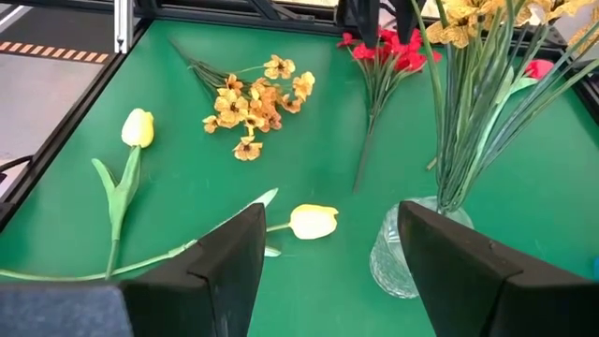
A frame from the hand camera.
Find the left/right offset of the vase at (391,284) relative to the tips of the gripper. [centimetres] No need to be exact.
Right by 7 centimetres
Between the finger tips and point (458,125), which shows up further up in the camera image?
Point (458,125)
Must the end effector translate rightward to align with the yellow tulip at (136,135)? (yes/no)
No
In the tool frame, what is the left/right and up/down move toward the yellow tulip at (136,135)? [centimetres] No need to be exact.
Left by 20 centimetres / down by 3 centimetres
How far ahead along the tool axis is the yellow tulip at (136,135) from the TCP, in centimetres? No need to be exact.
Roughly 24 centimetres
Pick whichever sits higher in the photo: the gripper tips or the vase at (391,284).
The gripper tips
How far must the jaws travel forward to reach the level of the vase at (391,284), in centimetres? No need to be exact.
Roughly 12 centimetres
